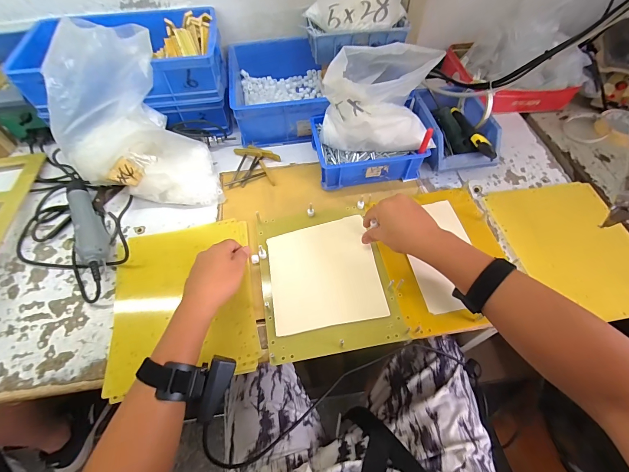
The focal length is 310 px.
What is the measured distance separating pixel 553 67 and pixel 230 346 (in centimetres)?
84.5

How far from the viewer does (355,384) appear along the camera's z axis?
1070mm

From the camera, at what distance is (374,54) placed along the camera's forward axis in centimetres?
51.4

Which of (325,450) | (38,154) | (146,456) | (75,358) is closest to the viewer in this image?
(146,456)

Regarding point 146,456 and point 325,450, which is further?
point 325,450

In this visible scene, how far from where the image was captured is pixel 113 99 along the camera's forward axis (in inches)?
19.55

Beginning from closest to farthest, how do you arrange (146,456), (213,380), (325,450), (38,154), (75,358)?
(146,456) → (213,380) → (75,358) → (325,450) → (38,154)

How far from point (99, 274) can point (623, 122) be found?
41.41 inches

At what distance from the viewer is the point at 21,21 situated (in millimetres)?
608

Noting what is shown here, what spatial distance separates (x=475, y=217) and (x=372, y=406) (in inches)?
15.12

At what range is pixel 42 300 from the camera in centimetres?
47.1

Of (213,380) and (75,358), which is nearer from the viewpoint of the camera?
(213,380)

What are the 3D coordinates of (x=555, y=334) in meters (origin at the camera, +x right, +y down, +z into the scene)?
(0.237, 0.097, 0.305)

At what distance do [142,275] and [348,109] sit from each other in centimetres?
41.0

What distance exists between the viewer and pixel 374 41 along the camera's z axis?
0.611 m

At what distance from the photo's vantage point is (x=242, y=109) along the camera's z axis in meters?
0.579

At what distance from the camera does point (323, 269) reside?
1.635ft

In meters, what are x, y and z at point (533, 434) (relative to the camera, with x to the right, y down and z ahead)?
(0.623, 0.564, 0.881)

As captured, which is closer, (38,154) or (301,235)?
(301,235)

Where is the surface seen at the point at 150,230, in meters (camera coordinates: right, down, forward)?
(-0.288, -0.010, 0.544)

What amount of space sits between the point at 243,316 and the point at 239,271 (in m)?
0.077

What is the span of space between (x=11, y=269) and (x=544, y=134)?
3.377 ft

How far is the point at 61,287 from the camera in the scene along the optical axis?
0.481 meters
